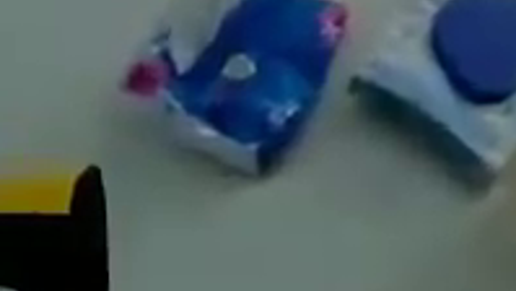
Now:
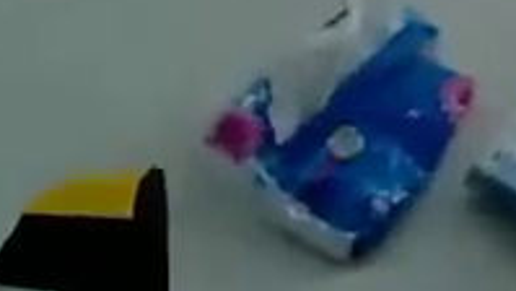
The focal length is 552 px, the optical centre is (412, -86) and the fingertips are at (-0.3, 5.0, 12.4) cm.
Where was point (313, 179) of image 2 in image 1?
[215, 102]
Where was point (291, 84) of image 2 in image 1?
[185, 25]
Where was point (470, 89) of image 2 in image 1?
[344, 13]
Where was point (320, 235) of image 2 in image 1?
[228, 151]
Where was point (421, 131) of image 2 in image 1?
[306, 53]
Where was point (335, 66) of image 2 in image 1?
[219, 4]
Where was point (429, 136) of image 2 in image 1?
[314, 57]
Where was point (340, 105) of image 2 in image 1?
[228, 36]
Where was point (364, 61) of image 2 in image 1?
out of view
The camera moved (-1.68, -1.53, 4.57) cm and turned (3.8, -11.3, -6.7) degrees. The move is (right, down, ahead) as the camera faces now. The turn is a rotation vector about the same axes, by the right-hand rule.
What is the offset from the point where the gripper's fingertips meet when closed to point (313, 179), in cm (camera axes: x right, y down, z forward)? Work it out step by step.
In image 1: (215, 102)
Lens distortion: too large to triangulate
Depth by eye ≈ 23.5 cm
Right of the camera ≈ -4.6 cm
Down from the camera ≈ 12.4 cm
Offset = (right, down, depth) − fingertips = (-4.6, 12.4, 23.5) − (-0.3, 5.0, 12.4) = (-4.3, 7.4, 11.1) cm
Would closing now pinch that exact spot? no
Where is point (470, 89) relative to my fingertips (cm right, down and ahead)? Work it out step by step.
In image 1: (344, 13)
Lens distortion: too large to triangulate
Depth by eye ≈ 30.2 cm
Right of the camera ≈ 3.3 cm
Down from the camera ≈ 9.9 cm
Offset = (right, down, depth) − fingertips = (3.3, 9.9, 30.2) − (-0.3, 5.0, 12.4) = (3.6, 4.9, 17.8) cm
Would closing now pinch that exact spot? no
